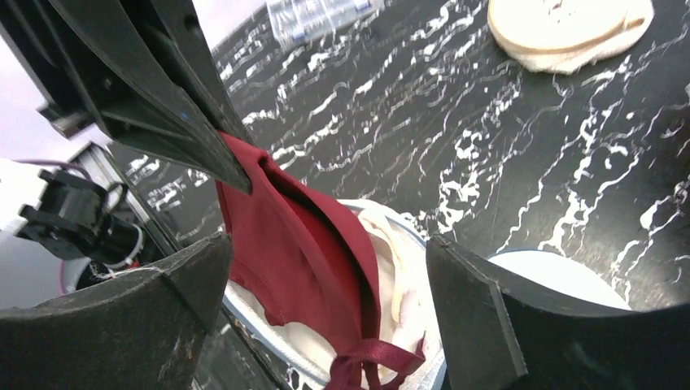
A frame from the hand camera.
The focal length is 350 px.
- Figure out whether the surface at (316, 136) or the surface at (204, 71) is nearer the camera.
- The surface at (204, 71) is the nearer one.
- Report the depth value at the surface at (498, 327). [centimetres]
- Its depth is about 8.1 cm.
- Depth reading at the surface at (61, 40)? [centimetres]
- About 13.8 cm.
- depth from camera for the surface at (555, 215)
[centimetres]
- About 34.7 cm.
